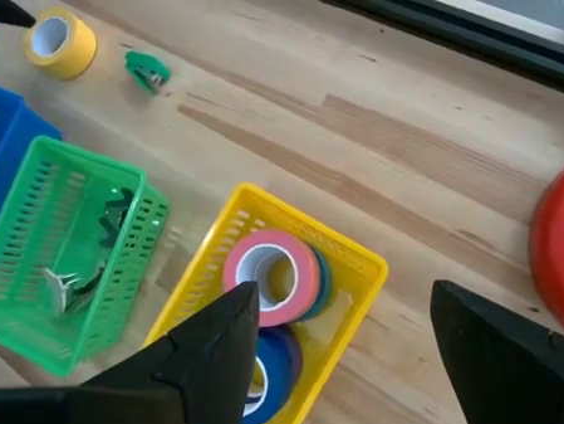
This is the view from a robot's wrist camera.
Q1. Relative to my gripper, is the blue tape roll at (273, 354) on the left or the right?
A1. left

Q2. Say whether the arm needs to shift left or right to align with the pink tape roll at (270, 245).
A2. left

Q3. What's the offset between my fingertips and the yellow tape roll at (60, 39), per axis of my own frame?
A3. left: 0.257 m, up: 0.089 m, forward: 0.337 m

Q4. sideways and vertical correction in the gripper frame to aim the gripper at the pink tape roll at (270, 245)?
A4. left: 0.038 m, down: 0.047 m

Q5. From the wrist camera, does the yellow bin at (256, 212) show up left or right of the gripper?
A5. left

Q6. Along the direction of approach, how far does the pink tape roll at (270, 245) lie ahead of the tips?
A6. 0.143 m

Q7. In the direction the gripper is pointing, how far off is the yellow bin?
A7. 0.181 m

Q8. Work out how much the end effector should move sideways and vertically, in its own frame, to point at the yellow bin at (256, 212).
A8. left: 0.051 m, down: 0.036 m

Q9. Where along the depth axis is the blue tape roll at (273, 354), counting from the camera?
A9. 0.249 m

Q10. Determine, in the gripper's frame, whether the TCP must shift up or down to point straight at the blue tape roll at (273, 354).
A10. down

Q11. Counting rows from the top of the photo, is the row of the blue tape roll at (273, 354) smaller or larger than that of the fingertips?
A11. larger

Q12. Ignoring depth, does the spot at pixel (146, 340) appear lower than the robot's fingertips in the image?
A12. yes

